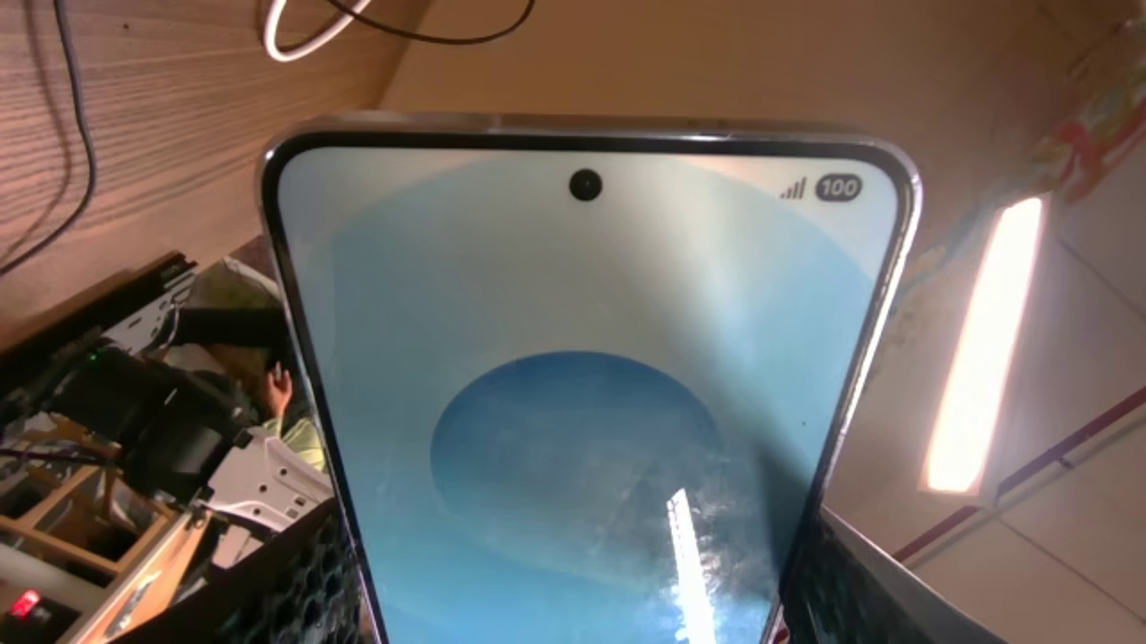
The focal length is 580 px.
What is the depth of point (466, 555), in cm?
8.8
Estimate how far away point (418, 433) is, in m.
0.078
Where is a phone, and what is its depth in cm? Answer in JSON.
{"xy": [591, 296], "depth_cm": 6.9}
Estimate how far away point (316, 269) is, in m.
0.068
